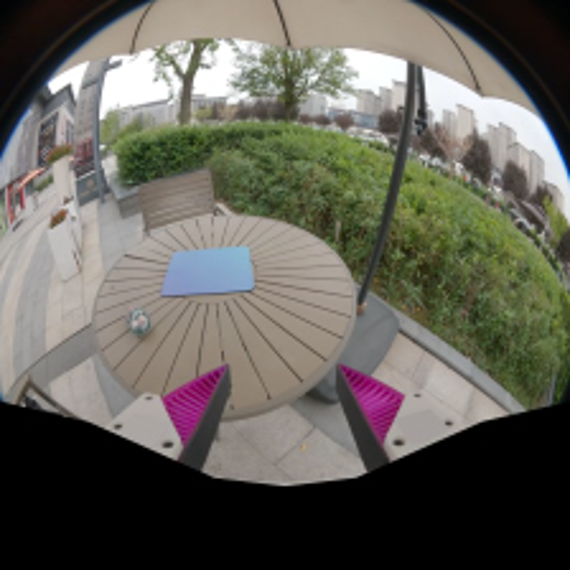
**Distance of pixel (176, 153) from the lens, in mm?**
2787 mm

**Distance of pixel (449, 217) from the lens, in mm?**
1101 mm

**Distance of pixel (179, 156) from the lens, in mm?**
2845 mm

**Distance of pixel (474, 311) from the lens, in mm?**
1165 mm

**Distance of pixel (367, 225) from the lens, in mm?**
1650 mm

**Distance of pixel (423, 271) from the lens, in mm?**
1406 mm

